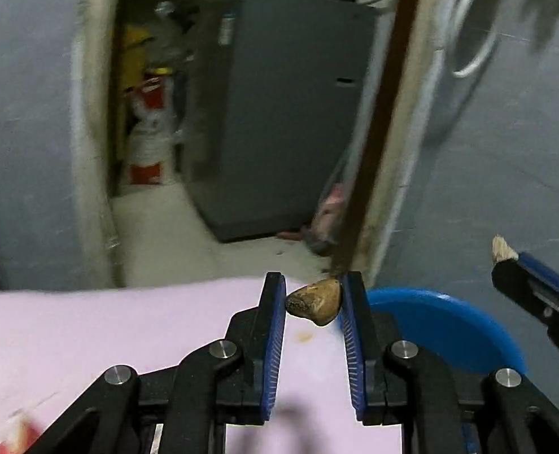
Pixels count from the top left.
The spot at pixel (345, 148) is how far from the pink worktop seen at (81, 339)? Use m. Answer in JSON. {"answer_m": 1.124}
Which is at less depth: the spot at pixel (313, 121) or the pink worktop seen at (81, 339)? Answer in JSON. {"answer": "pink worktop seen at (81, 339)"}
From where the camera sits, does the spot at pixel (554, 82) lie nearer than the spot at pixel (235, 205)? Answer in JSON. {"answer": true}
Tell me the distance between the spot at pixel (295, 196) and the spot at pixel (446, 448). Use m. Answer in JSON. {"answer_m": 1.190}
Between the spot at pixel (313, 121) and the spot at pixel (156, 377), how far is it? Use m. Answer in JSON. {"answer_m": 1.099}
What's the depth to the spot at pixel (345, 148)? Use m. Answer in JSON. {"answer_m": 1.213}
